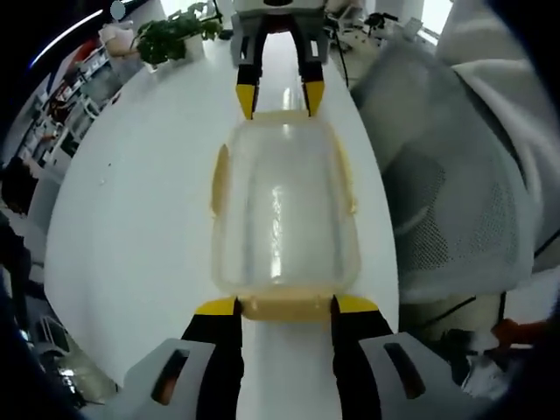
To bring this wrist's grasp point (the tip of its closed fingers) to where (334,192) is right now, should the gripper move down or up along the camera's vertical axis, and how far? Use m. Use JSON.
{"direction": "up", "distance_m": 0.073}

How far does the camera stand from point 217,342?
0.060 m

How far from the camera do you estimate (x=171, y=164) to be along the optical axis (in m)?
0.281

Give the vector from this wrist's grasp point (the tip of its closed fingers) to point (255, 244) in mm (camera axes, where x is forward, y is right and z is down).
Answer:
(70, -28, -15)

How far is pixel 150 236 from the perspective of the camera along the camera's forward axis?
0.763 feet

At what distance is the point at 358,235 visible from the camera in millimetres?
215

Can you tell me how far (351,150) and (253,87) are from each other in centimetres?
17.4

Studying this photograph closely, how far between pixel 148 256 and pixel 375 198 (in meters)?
0.344

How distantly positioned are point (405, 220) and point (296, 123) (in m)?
0.202

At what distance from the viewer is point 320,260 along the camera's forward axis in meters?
0.186

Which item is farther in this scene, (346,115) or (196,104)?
(196,104)

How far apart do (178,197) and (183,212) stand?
1.19 inches

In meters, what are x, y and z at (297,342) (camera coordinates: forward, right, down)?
(0.173, 0.015, 0.149)

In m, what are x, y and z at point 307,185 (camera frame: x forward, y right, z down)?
(0.213, 0.026, -0.030)

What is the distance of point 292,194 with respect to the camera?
0.209 meters

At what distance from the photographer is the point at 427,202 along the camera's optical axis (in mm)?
197

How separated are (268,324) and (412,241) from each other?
0.709ft

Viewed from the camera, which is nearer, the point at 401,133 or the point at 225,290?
the point at 225,290

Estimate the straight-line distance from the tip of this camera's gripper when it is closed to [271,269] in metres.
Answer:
0.061

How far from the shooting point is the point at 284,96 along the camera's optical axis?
1.075 feet

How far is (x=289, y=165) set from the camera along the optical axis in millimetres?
221

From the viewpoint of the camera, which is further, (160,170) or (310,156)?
(160,170)

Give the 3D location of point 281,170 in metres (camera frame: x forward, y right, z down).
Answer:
(0.219, -0.004, -0.050)

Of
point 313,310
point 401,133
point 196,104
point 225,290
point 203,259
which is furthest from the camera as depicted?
point 196,104

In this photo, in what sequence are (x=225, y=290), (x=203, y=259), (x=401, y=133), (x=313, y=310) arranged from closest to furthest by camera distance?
(x=313, y=310)
(x=225, y=290)
(x=203, y=259)
(x=401, y=133)

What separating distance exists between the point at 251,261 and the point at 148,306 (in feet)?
0.619

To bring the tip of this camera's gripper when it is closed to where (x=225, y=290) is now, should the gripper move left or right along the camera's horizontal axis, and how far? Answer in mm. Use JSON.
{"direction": "left", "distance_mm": 65}
